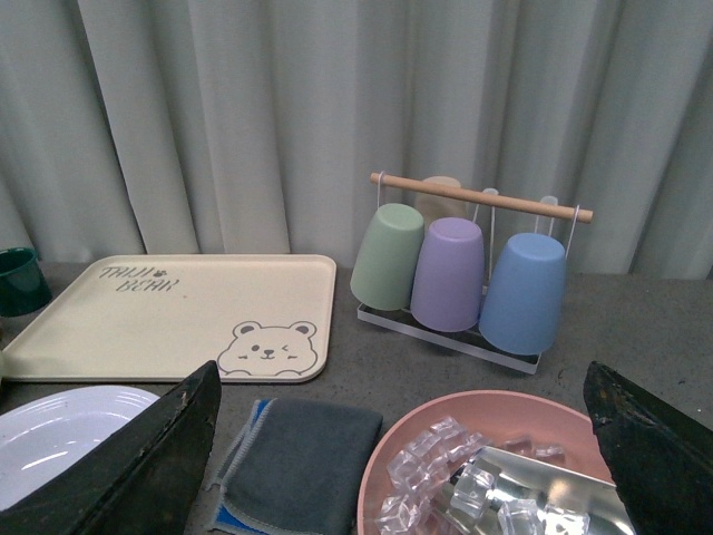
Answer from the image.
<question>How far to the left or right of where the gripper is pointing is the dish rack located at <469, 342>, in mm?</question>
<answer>right: 123 mm</answer>
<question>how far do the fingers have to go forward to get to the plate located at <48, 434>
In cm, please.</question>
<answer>20.4 cm</answer>
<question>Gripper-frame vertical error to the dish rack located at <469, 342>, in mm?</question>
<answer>down: 261 mm</answer>
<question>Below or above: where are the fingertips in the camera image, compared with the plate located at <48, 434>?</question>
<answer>above</answer>
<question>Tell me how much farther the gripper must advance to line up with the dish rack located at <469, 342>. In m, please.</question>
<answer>0.333 m</answer>
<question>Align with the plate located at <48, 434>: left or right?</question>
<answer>left</answer>
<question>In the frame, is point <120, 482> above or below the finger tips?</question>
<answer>below</answer>
